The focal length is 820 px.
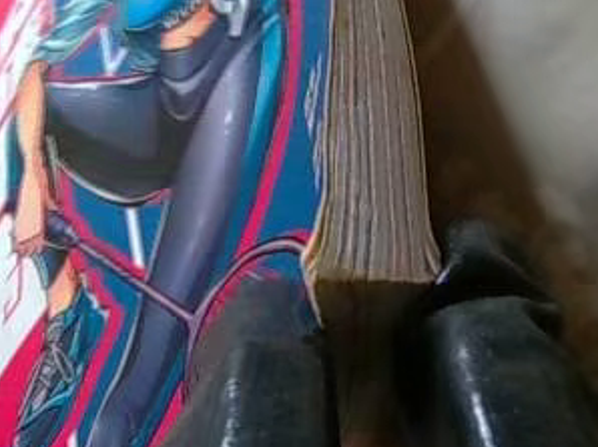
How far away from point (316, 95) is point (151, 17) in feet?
0.253

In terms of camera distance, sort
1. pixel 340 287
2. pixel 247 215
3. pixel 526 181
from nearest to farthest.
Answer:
1. pixel 340 287
2. pixel 526 181
3. pixel 247 215

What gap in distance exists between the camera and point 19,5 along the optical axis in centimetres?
26.8

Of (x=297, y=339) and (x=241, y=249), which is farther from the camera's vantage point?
(x=241, y=249)

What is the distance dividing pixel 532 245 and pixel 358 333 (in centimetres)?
3.3

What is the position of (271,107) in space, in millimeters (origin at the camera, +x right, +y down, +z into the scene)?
(-5, -20, 139)

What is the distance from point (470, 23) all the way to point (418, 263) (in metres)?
0.050

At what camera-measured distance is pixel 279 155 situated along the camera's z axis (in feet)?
0.436

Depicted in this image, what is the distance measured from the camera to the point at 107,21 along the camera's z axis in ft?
0.695

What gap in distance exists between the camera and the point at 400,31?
135 millimetres

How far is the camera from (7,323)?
0.687 feet

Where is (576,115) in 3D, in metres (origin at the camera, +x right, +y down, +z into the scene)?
(0.038, -0.015, 0.110)

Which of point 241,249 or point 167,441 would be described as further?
point 241,249

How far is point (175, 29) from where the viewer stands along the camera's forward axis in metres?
0.181

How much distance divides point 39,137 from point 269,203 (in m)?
0.116

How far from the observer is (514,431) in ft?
0.205

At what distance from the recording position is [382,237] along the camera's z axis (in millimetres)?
100

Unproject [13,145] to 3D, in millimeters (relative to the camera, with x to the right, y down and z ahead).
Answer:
(-83, -22, 239)

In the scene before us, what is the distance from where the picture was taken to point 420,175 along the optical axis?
11.6 centimetres

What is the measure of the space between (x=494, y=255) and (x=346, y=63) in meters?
0.045

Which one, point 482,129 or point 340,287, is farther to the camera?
point 482,129

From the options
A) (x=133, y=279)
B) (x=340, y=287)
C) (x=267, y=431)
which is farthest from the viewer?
(x=133, y=279)

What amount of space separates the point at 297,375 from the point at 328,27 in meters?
0.082
